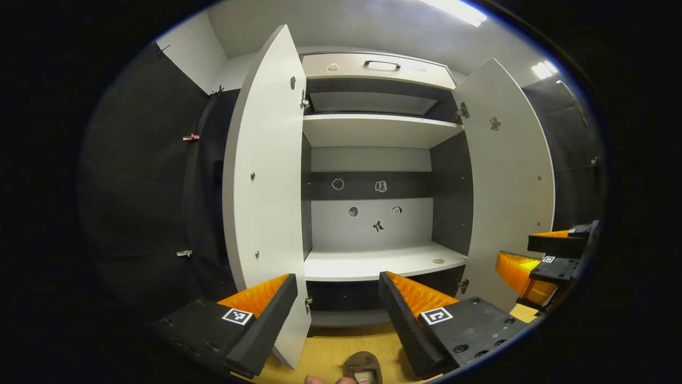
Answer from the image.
[request] From where this photo was taken, how far away is the spot at [370, 243]?
[reply] 25.7 inches
[request] From where this photo was taken, how far away is the spot at [362, 272]?
[reply] 15.9 inches
[request] From where this photo was taken, how far away is the spot at [460, 203]?
[reply] 18.5 inches
